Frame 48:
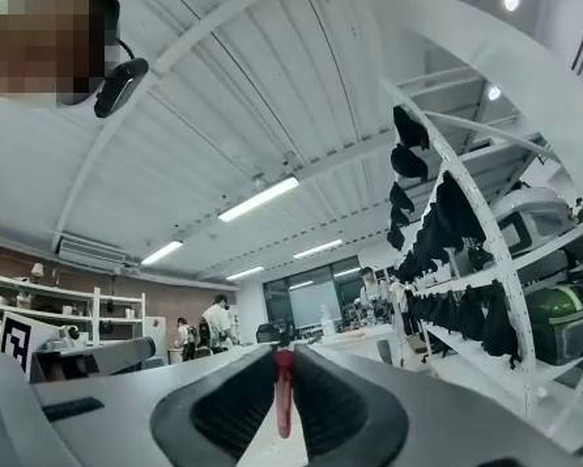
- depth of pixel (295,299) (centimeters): 532
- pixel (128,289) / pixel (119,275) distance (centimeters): 39
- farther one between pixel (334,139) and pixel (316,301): pixel (316,301)
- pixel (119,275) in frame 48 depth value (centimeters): 352
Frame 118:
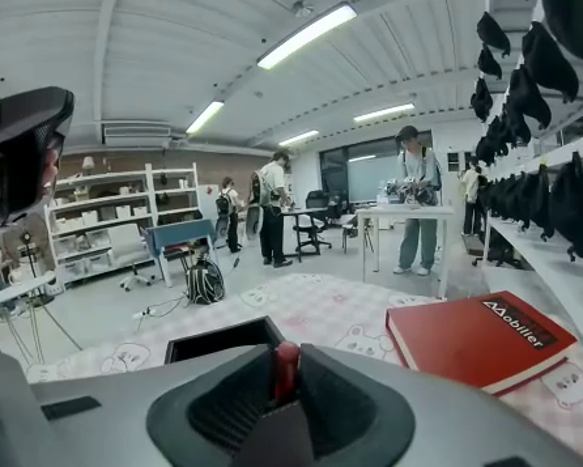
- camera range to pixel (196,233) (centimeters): 253
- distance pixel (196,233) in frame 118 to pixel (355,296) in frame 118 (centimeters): 255
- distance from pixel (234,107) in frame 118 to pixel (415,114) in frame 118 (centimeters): 414
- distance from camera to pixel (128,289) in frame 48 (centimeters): 356
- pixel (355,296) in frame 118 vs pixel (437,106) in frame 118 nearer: pixel (355,296) in frame 118
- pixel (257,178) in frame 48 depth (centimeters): 211
